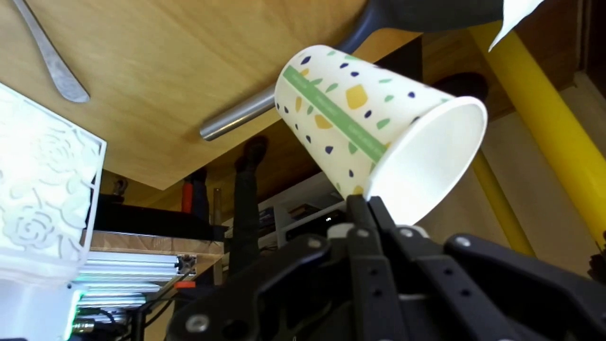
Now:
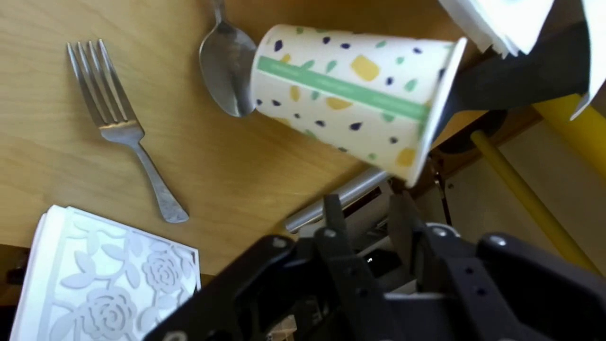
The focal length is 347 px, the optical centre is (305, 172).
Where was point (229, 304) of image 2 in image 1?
on the gripper
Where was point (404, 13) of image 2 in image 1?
out of view
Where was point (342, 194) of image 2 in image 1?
[255, 102]
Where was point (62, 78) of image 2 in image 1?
out of view
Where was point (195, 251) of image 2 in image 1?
[103, 142]
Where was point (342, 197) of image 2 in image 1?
[255, 105]
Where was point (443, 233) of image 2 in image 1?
on the gripper
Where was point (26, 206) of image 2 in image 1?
out of view
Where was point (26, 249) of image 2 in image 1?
out of view
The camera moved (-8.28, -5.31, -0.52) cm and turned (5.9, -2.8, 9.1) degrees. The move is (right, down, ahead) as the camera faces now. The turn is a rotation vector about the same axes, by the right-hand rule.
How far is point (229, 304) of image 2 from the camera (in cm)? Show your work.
Same point in image 1: it moves with the camera, so can't triangulate
Estimated depth ≈ 9.0 cm
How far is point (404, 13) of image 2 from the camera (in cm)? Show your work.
Same point in image 1: out of view, so can't triangulate
Estimated depth ≈ 25.6 cm
